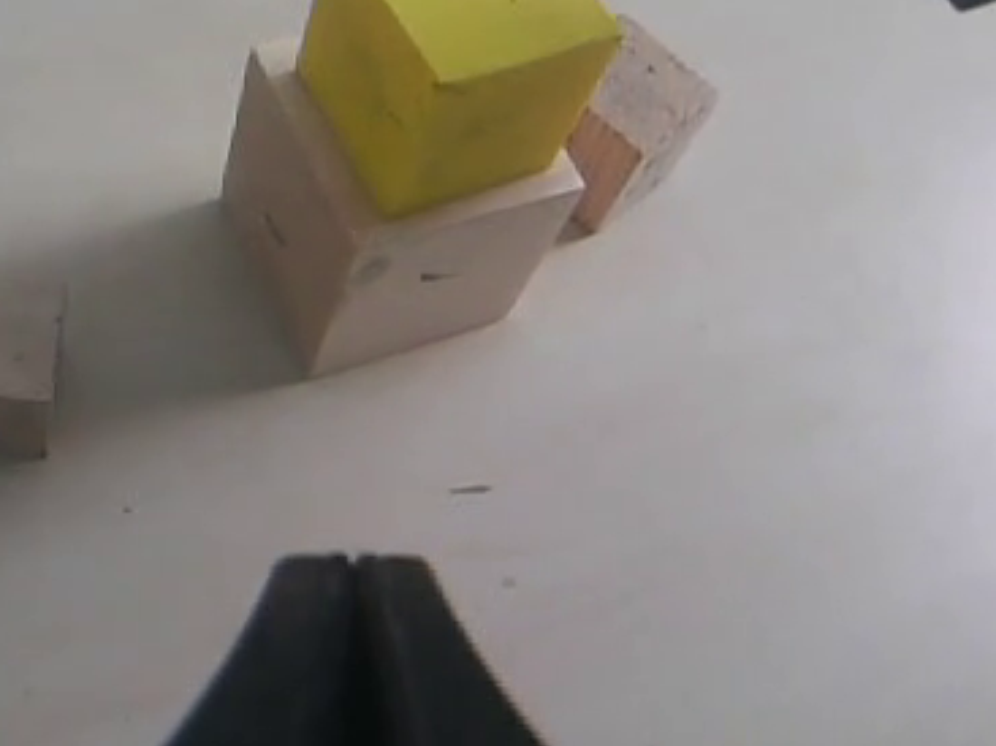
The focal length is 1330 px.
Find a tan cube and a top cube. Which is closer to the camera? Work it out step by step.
Tan cube: at (370, 286), depth: about 39.9 cm
Top cube: at (460, 42), depth: about 33.8 cm
Comparison: 33.8 < 39.9
Closer: top cube
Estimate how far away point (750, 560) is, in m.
0.44
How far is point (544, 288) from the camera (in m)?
0.48
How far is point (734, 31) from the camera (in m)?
0.58
